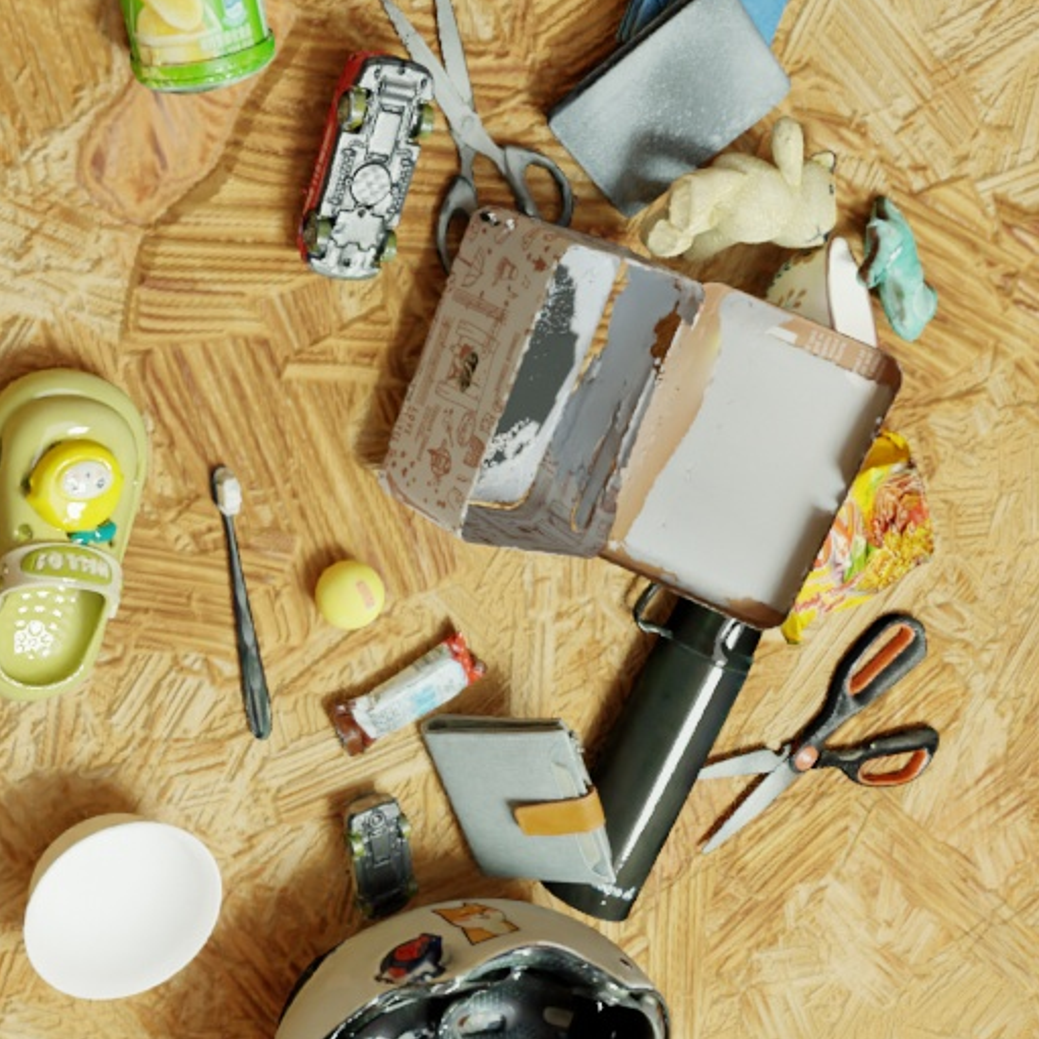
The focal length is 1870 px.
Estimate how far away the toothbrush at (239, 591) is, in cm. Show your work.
Edges: (221, 463), (264, 739)
True size parallel to the image plane ≈ 16.2 cm
Size in the image = √((264 − 221)² + (739 − 463)²) = 279 px
Distance from the camera = focal length × true size ÷ size in the image = 1870 × 16.2 ÷ 279 = 108.6 cm
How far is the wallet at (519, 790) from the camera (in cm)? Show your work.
Edges: (424, 726), (614, 881)
True size parallel to the image plane ≈ 15.7 cm
Size in the image = √((614 − 424)² + (881 − 726)²) = 245 px
Distance from the camera = focal length × true size ÷ size in the image = 1870 × 15.7 ÷ 245 = 119.8 cm
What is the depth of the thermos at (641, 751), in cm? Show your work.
Edges: (703, 606), (600, 918)
True size parallel to the image plane ≈ 21.8 cm
Size in the image = √((703 − 600)² + (918 − 606)²) = 329 px
Distance from the camera = focal length × true size ÷ size in the image = 1870 × 21.8 ÷ 329 = 123.9 cm
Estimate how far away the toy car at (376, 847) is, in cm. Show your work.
Edges: (371, 791), (385, 917)
True size parallel to the image plane ≈ 8.1 cm
Size in the image = √((385 − 371)² + (917 − 791)²) = 127 px
Distance from the camera = focal length × true size ÷ size in the image = 1870 × 8.1 ÷ 127 = 119.3 cm
